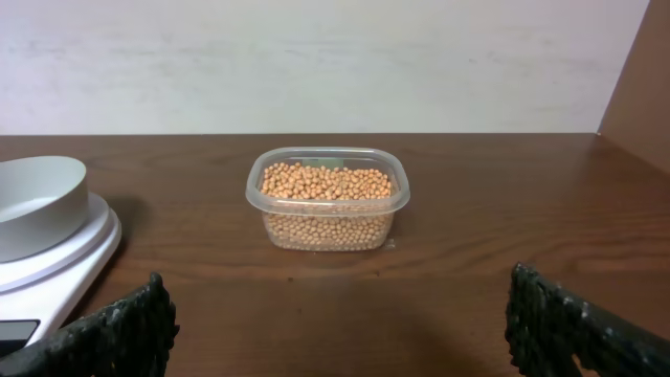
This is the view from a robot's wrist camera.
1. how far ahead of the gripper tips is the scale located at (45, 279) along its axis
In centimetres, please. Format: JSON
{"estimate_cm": 14.6}
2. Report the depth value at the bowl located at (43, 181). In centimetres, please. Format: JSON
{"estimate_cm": 32.4}
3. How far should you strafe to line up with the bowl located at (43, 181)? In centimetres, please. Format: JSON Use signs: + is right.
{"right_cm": -28.0}
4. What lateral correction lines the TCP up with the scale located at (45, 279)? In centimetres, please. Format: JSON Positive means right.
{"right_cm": -23.5}
